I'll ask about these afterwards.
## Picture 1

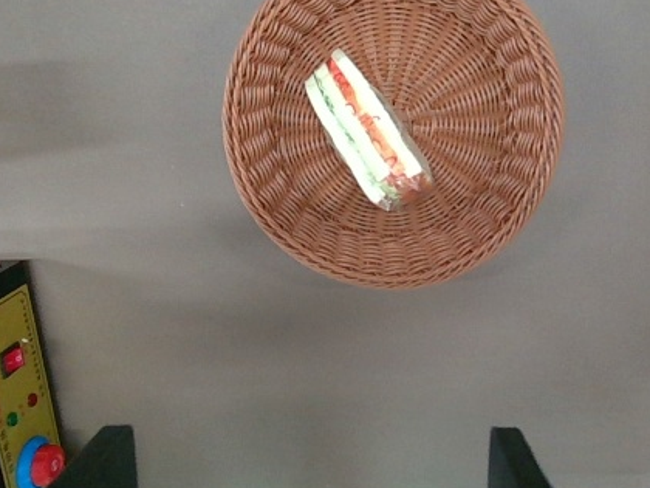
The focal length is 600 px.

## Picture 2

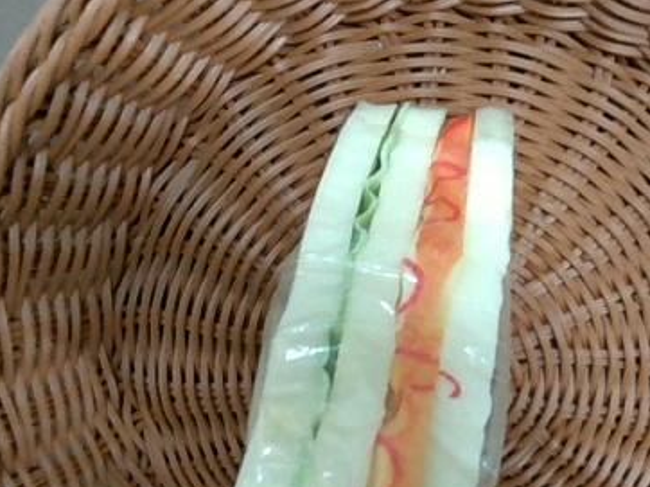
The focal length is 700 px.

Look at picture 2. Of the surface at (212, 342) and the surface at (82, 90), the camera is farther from the surface at (212, 342).
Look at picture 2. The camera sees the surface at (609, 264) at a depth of 21.5 cm.
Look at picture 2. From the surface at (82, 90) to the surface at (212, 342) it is 8.6 cm.
